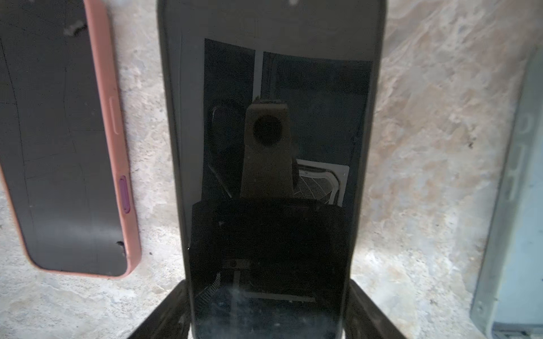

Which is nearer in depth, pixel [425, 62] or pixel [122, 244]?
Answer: Pretty sure it's pixel [425, 62].
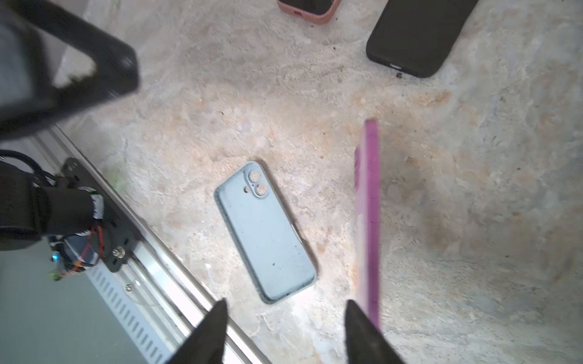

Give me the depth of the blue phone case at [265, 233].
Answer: I'd estimate 0.245 metres.
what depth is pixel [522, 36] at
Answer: About 0.182 metres from the camera.
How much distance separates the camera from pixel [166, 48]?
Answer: Pixel [166, 48] sits about 0.303 metres away.
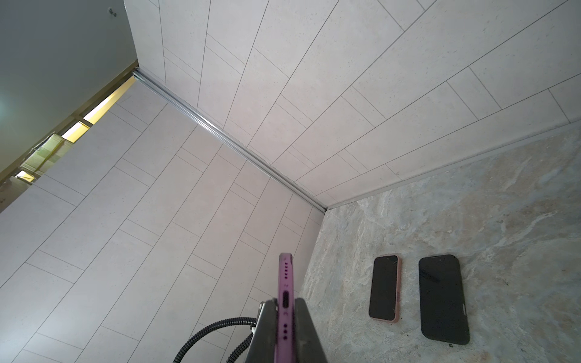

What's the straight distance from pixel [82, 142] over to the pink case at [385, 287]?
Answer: Approximately 1.010 metres.
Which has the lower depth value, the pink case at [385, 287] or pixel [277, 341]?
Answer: That would be pixel [277, 341].
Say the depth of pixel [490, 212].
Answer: 0.404 metres, roughly.
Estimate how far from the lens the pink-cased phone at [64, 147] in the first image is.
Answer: 0.103 metres from the camera.
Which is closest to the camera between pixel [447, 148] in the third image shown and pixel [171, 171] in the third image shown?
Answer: Pixel [447, 148] in the third image shown is closest.
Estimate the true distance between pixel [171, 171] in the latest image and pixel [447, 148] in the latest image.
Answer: Around 0.883 metres, point to point.
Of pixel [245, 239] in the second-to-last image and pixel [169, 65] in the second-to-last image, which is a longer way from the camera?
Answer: I think pixel [169, 65] in the second-to-last image.
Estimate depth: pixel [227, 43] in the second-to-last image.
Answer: It's roughly 0.273 metres from the lens.
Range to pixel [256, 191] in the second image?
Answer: 0.250 metres from the camera.
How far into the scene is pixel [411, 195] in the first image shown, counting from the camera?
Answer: It's about 0.103 metres away.
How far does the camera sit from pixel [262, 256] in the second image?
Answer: Approximately 0.244 metres.
